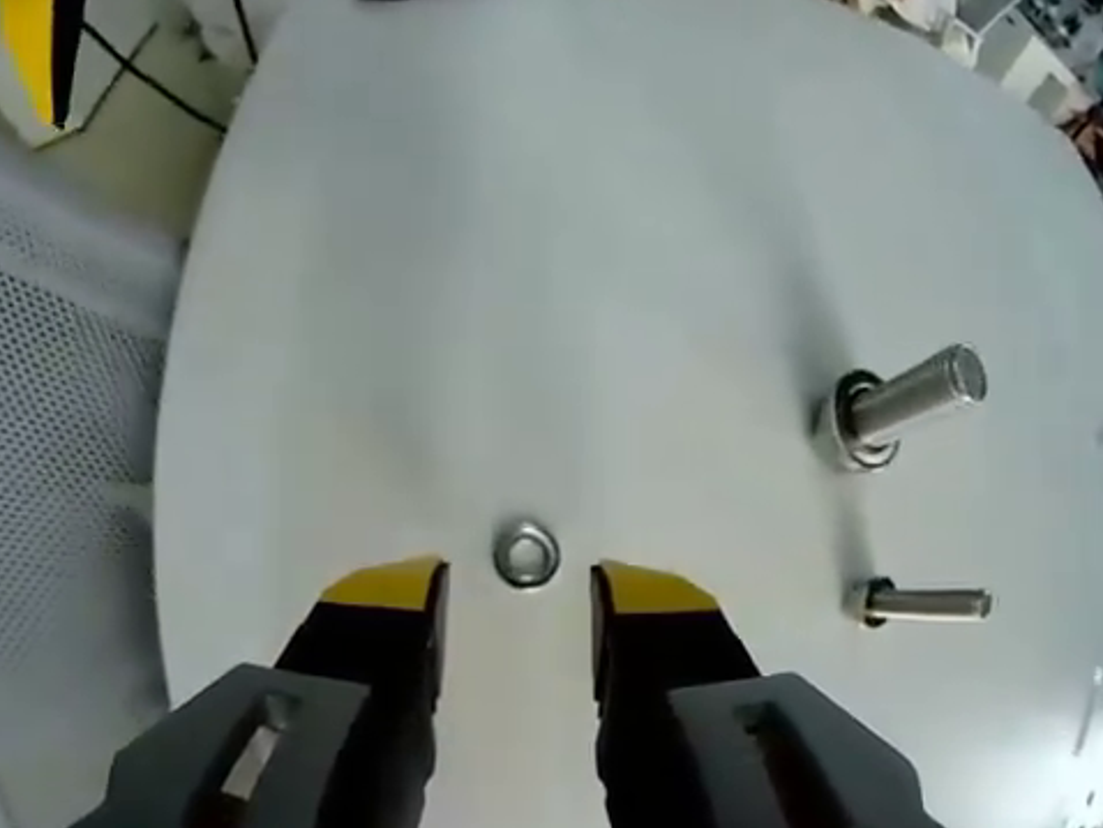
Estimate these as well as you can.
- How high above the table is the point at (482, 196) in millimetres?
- Measured up from the table, the point at (482, 196) is at 0 millimeters.
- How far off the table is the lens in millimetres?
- The lens's height over the table is 148 millimeters.
